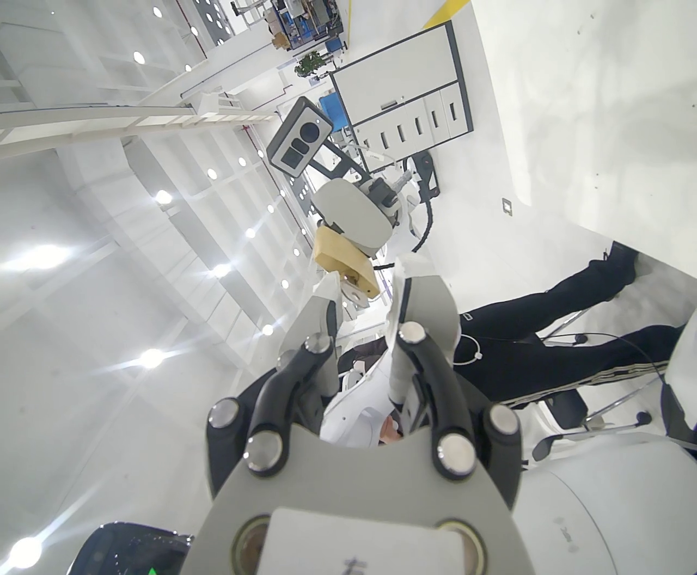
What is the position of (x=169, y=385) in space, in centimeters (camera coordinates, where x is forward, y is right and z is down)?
(374.7, -274.1, 168.5)

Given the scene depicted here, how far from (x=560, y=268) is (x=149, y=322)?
5.019 meters

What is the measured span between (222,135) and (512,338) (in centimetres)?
806.5

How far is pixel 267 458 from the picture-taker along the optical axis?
0.203ft

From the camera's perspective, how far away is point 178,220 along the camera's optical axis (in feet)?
16.864

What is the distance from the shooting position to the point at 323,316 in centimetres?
11.1

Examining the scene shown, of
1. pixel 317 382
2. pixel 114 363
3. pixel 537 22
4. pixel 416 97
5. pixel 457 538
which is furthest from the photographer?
pixel 114 363

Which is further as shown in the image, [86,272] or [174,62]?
[174,62]

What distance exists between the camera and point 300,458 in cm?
6.5

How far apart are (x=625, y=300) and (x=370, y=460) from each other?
5.435ft

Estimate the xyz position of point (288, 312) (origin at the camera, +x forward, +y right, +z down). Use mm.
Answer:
(7807, -1888, 1162)

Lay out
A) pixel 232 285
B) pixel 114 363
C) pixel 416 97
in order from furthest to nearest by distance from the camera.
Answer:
pixel 232 285 > pixel 114 363 > pixel 416 97

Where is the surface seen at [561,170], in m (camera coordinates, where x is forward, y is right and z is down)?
(0.382, 0.316, -0.154)

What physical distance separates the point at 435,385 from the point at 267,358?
7.121 meters

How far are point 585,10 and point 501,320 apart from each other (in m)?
1.056

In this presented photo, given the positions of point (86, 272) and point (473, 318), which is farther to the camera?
point (86, 272)

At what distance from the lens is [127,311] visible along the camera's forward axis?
3526mm

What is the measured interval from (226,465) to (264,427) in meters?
0.015

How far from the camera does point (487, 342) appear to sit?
1013mm

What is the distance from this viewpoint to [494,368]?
938mm

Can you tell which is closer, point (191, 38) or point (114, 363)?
point (114, 363)

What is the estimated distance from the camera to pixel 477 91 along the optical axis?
1724 millimetres

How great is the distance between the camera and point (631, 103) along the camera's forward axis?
23.8 cm
